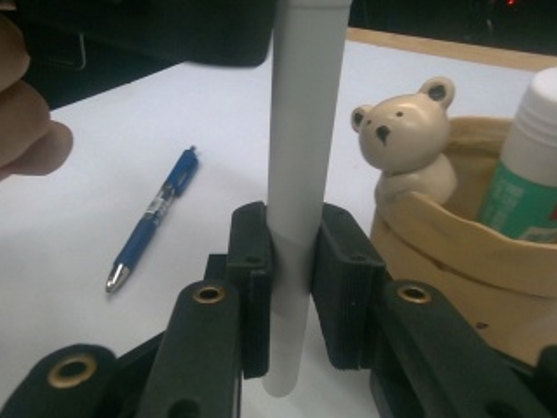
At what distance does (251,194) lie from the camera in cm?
26.6

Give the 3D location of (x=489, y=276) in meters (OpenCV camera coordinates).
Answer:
(0.062, 0.020, 0.117)

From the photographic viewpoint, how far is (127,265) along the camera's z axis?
21.2 centimetres

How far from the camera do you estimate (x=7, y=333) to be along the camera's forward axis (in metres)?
0.189

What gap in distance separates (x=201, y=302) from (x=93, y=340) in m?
0.153

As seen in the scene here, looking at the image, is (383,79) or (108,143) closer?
(108,143)

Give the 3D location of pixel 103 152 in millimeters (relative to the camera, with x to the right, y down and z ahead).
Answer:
(-159, -51, 329)

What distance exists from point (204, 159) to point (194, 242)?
9.7 cm

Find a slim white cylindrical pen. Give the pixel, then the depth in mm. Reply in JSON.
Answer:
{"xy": [298, 157], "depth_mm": 67}

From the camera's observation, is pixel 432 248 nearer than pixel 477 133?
Yes

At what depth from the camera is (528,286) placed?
0.113m

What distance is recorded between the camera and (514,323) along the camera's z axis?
0.408ft

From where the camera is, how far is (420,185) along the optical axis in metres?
0.124

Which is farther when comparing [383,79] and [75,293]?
[383,79]

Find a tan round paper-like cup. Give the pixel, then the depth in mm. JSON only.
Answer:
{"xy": [488, 253], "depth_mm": 113}

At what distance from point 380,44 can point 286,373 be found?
49.9cm

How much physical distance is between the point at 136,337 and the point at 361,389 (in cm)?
10.8

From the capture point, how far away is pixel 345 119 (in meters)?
0.333

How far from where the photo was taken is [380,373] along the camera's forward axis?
73 millimetres
